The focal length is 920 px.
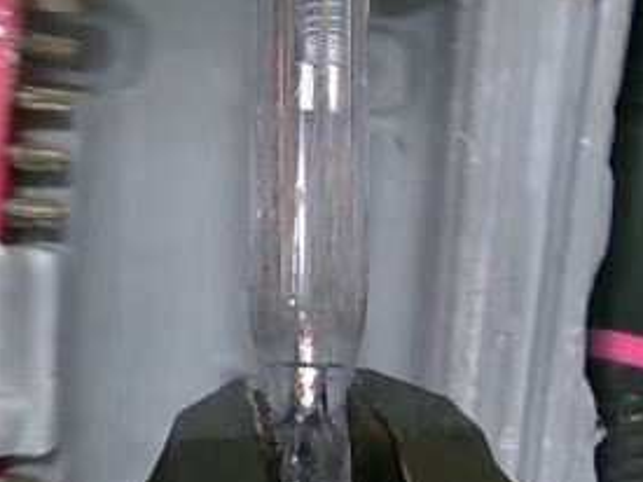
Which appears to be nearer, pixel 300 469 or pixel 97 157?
pixel 300 469

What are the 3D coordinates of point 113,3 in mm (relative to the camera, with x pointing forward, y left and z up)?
(134, 30, 34)

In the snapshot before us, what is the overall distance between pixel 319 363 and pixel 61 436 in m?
0.052

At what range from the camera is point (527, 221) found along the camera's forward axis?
13.2 cm

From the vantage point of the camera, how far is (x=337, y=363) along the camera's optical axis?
101 mm

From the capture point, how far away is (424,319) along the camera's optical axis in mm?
134

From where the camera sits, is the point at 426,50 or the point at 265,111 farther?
the point at 426,50

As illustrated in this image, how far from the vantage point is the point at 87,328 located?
0.435ft

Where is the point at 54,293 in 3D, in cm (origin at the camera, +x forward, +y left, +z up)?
(12.5, 3.7, -0.7)

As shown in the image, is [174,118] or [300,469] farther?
[174,118]

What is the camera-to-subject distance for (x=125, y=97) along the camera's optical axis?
0.134 metres

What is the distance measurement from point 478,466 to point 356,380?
0.026m

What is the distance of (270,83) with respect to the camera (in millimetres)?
104

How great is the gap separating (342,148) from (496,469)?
0.137ft

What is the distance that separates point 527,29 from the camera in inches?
5.13

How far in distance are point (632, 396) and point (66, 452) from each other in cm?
8.2

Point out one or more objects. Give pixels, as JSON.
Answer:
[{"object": "clear-handled screwdriver", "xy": [309, 143]}]

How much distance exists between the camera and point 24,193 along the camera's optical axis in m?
0.129
